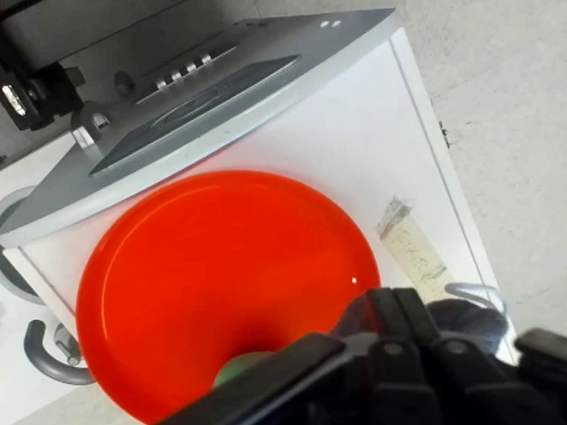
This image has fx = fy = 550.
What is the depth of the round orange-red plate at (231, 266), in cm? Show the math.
Actual span ≈ 17.3 cm
Edge pixels: (81, 346), (339, 208)
Span in the image = √((339 − 81)² + (346 − 208)²) = 293 px
Distance from the camera = focal length × actual span ÷ span in the image = 550 × 17.3 ÷ 293 = 32.5 cm
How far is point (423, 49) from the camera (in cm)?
110.7
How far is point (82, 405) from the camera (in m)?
1.332
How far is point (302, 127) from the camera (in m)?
0.311
